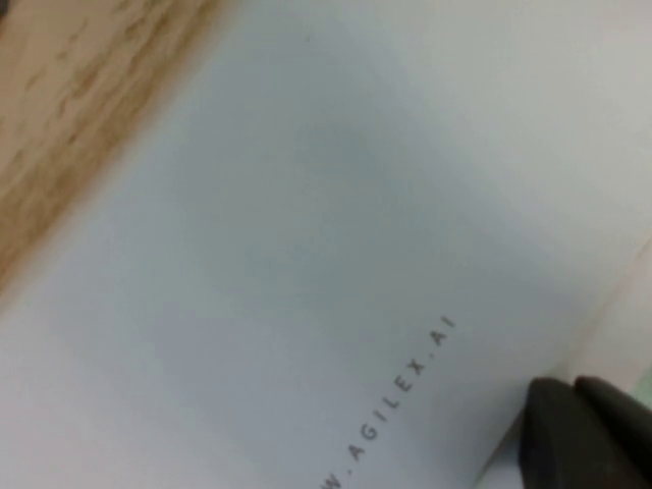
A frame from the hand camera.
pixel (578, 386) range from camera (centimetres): 10.8
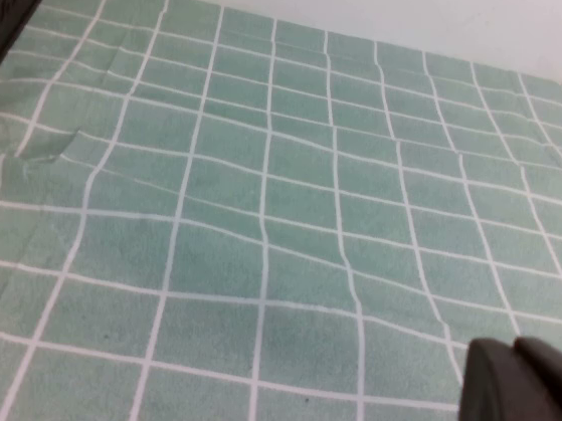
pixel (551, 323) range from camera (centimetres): 36.4
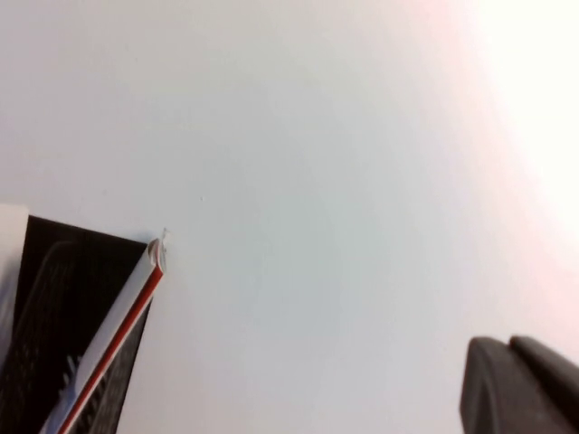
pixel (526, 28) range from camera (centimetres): 57.4
